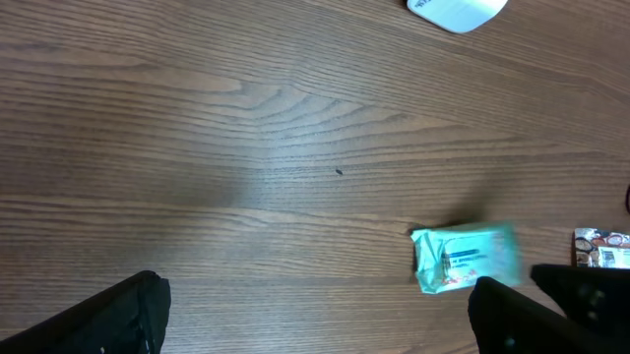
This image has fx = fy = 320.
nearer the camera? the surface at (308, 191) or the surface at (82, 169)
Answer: The surface at (82, 169)
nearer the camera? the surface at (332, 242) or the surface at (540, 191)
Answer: The surface at (332, 242)
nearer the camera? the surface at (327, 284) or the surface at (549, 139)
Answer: The surface at (327, 284)
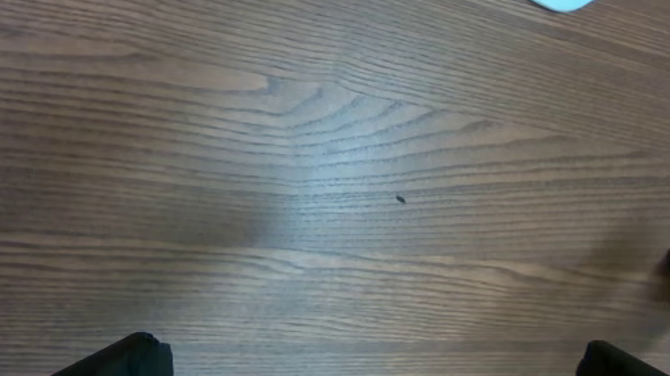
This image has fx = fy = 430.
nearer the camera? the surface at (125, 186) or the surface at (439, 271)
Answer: The surface at (125, 186)
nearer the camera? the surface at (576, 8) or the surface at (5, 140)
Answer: The surface at (5, 140)
